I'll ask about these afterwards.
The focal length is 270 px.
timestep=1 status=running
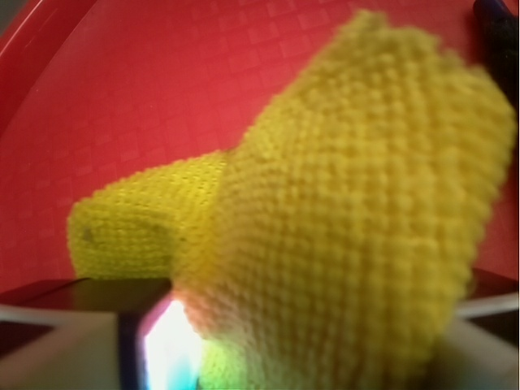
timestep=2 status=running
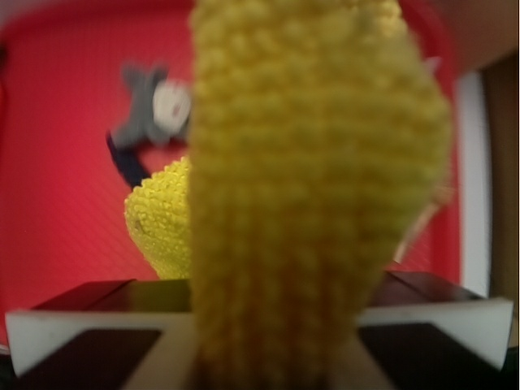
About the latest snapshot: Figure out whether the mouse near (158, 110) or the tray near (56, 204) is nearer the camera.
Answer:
the mouse
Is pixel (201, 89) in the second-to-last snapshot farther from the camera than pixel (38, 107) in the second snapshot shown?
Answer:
no
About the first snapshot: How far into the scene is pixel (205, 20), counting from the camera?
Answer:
~0.094m
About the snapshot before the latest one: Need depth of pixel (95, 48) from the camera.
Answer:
~0.096m
